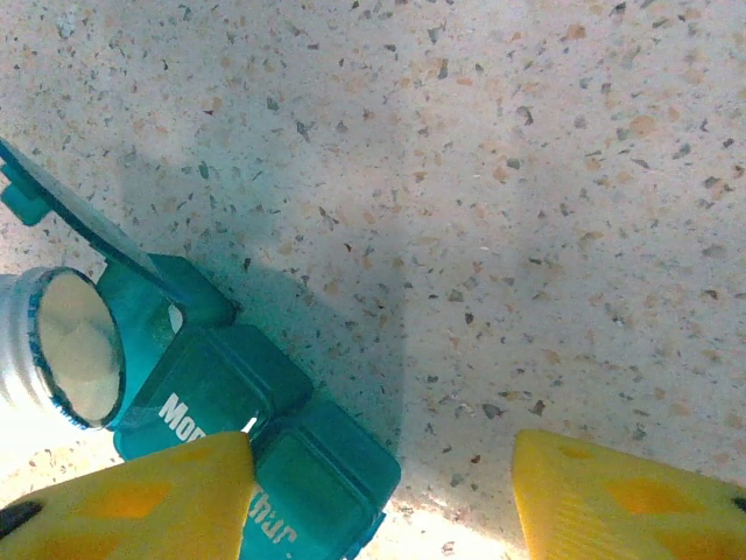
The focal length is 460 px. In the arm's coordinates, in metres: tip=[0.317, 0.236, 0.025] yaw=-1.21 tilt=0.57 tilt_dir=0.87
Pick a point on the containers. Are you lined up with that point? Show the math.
Containers: at (268, 432)
Going straight down, the gripper lands at: (401, 432)
Offset right in the picture ≈ -0.024 m
Offset up in the picture ≈ 0.004 m
Picture right, in the arm's axes = (cos(yaw), sin(yaw)) = (cos(-1.21), sin(-1.21)) = (0.353, -0.936)
Picture up, in the arm's axes = (-sin(yaw), cos(yaw)) = (0.936, 0.353)
Move = offset right × picture right + offset up × picture up = -0.024 × (0.353, -0.936) + 0.004 × (0.936, 0.353) = (-0.005, 0.024) m
New position = tip + move = (0.317, 0.236) + (-0.005, 0.024) = (0.312, 0.260) m
Distance to move = √((-0.005)² + 0.024²) = 0.025 m
Lined up (within 0.02 m)? 0.025 ≥ 0.02, so no
